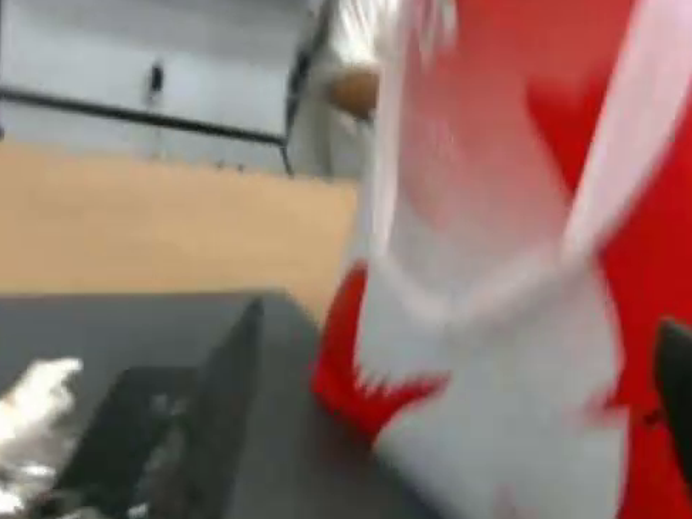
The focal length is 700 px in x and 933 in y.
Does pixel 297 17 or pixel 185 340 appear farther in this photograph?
pixel 297 17

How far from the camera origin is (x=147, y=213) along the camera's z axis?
603 millimetres

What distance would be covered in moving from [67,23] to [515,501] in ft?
9.30

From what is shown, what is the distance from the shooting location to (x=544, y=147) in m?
0.26

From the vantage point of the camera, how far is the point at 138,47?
2.98m

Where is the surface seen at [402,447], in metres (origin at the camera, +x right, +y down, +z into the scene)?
(0.032, 0.077, 0.372)

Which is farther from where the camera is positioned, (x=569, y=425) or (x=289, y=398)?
(x=289, y=398)

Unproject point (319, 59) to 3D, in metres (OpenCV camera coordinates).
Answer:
(-0.073, -0.436, 2.104)

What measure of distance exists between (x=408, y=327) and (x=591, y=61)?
0.473ft

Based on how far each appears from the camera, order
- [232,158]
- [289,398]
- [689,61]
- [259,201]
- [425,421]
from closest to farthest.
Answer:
[689,61] < [425,421] < [289,398] < [259,201] < [232,158]

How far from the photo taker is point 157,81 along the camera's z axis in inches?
120.88

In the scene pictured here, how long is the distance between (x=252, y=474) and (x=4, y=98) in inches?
108.09

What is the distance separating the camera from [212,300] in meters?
0.50

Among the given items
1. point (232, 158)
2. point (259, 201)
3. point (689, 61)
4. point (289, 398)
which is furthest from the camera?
point (232, 158)

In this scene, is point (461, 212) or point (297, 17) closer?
point (461, 212)

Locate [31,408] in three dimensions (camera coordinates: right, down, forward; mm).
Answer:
(-141, 51, 318)

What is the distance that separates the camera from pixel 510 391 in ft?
0.99

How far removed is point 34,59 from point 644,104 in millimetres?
2901

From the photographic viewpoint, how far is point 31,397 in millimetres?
321

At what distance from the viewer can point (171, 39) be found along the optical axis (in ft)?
9.97

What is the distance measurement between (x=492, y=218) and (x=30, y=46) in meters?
2.83

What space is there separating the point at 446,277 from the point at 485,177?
39mm

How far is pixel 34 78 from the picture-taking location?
279.6 cm
